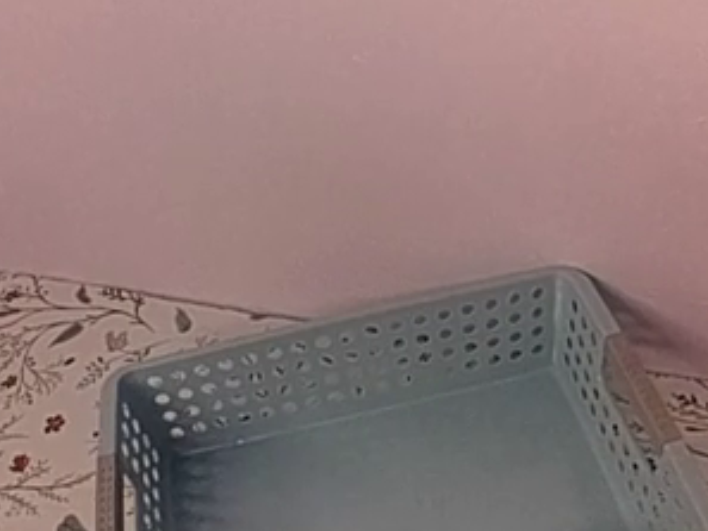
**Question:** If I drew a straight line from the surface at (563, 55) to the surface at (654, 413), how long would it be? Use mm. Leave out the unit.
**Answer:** 188

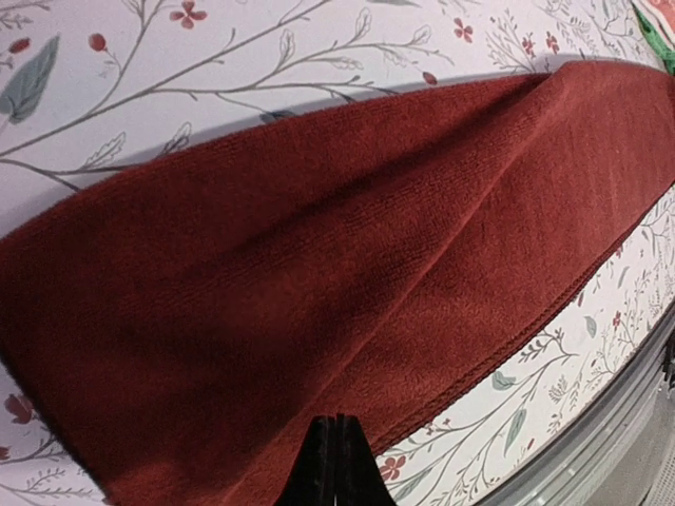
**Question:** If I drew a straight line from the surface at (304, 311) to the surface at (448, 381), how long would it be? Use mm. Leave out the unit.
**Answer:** 80

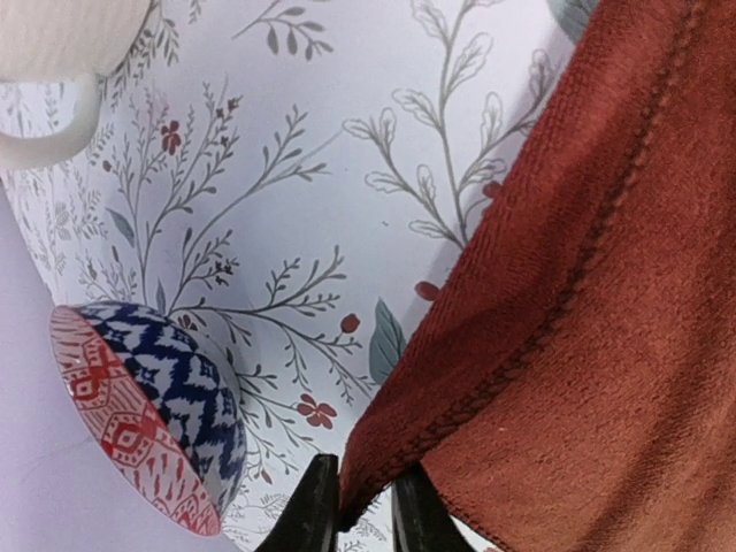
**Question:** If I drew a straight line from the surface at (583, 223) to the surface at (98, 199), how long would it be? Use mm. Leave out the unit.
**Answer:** 228

